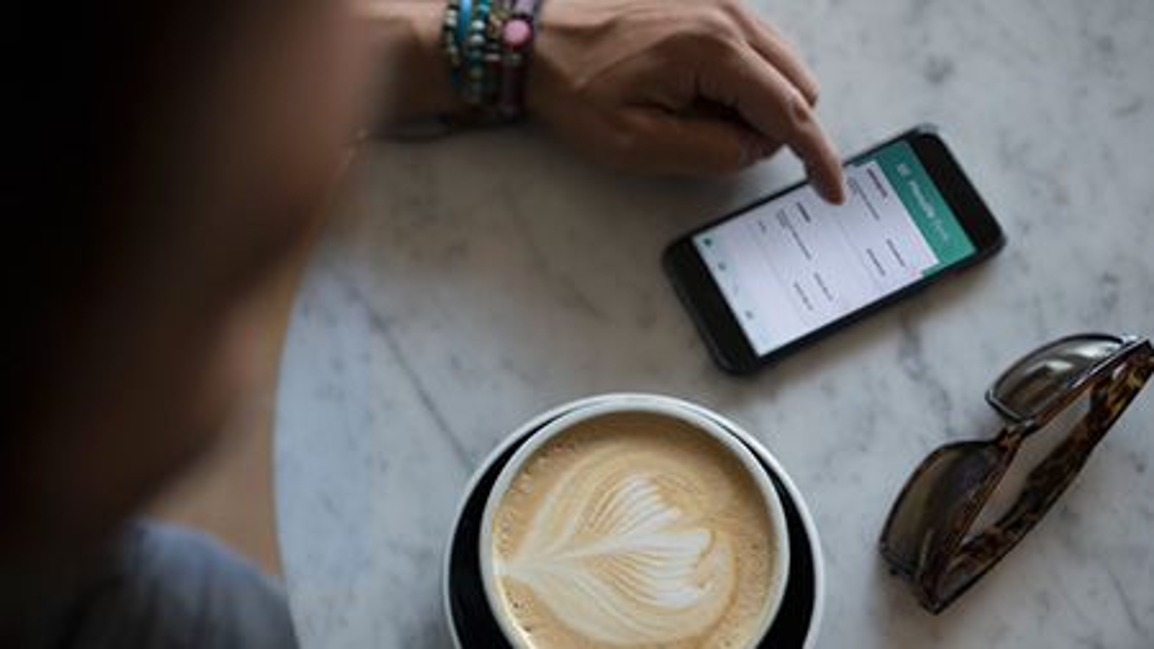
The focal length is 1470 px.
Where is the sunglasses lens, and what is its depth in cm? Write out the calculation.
Position in the image: (1050, 373)
Opposite edges: (998, 404), (1116, 339)
Size in pixels = sqrt((1116 - 998)**2 + (404 - 339)**2) = 135 px
Actual size ~ 5.4 cm
Depth = focal length * actual size / size in pixels = 1470 * 5.4 / 135 = 58.8 cm
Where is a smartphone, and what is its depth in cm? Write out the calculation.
Position in the image: (832, 252)
Opposite edges: (691, 311), (975, 191)
Size in pixels = sqrt((975 - 691)**2 + (311 - 191)**2) = 308 px
Actual size ~ 12.8 cm
Depth = focal length * actual size / size in pixels = 1470 * 12.8 / 308 = 61.1 cm
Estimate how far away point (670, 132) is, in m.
0.606
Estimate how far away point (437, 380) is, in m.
0.597
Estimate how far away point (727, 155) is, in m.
0.606
